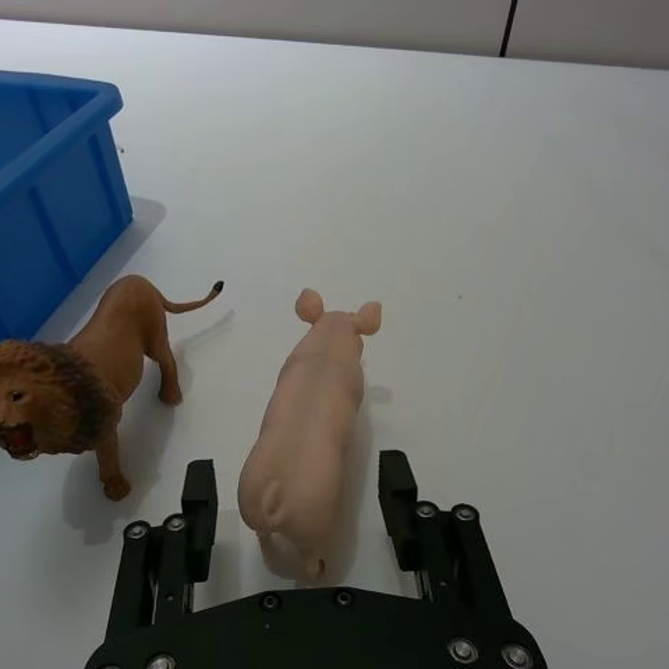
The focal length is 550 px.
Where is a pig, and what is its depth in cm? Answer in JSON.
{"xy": [291, 474], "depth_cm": 14.8}
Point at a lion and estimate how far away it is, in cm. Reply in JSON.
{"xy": [48, 397], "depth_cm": 15.1}
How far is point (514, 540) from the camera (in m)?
0.181
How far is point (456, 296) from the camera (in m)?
0.260
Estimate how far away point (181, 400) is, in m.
0.226
